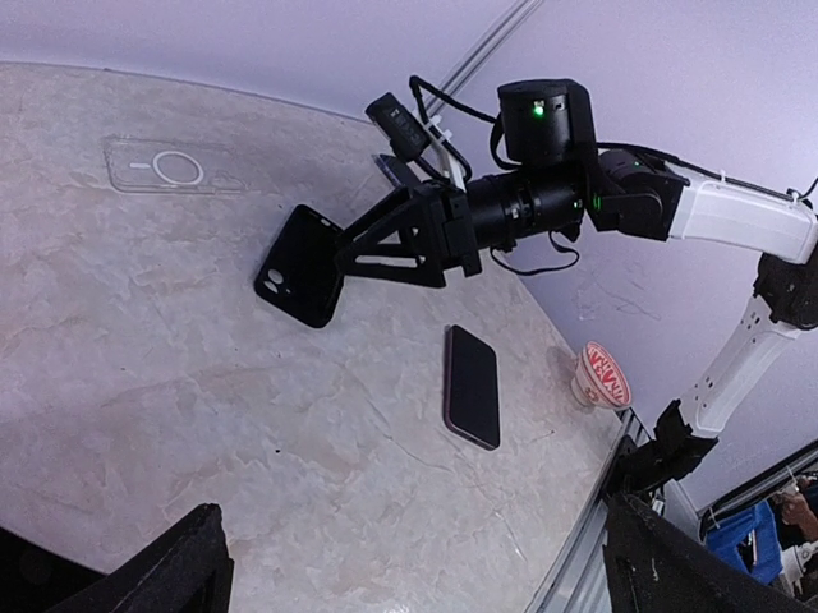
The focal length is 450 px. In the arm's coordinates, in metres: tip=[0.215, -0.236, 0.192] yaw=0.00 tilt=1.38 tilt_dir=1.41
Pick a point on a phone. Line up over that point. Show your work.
Phone: pixel (473, 390)
Where the gripper would land: (202, 609)
Offset right in the image: about 0.222 m
Offset up in the image: about 0.263 m
Image right, in the arm's axes = (cos(yaw), sin(yaw)) = (cos(0.00), sin(0.00)) = (1.000, 0.000)
Image up, in the arm's axes = (-sin(yaw), cos(yaw)) = (0.000, 1.000)
Move = offset right * image right + offset up * image up = 0.222 * (1.000, 0.000) + 0.263 * (0.000, 1.000) = (0.222, 0.263) m
New position = tip + move = (0.215, -0.236) + (0.222, 0.263) = (0.437, 0.027) m
Length of the move = sqrt(0.222^2 + 0.263^2) = 0.344 m
Lined up to begin with (within 0.02 m)? 0.344 >= 0.02, so no
